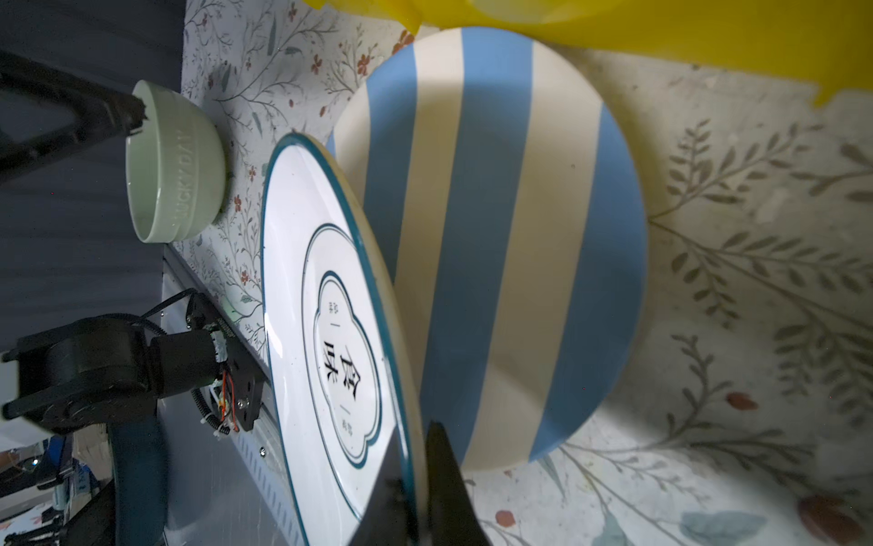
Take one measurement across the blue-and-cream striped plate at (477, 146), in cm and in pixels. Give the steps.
Physical size: about 17.1 cm
Edge pixels: (437, 33), (576, 429)
Apparent size = sqrt((576 - 437)^2 + (429 - 33)^2) = 420 px
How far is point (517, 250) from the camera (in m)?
0.134
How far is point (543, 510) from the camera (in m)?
0.138
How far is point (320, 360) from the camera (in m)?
0.171
